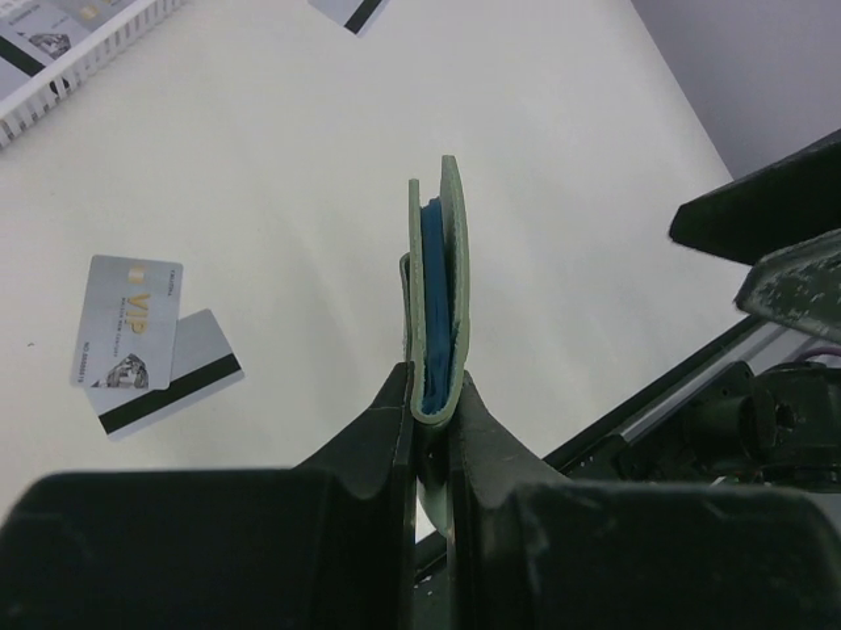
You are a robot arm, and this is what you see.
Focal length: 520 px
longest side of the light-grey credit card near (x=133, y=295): 8.4 centimeters
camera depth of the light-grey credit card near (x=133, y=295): 33.0 centimeters
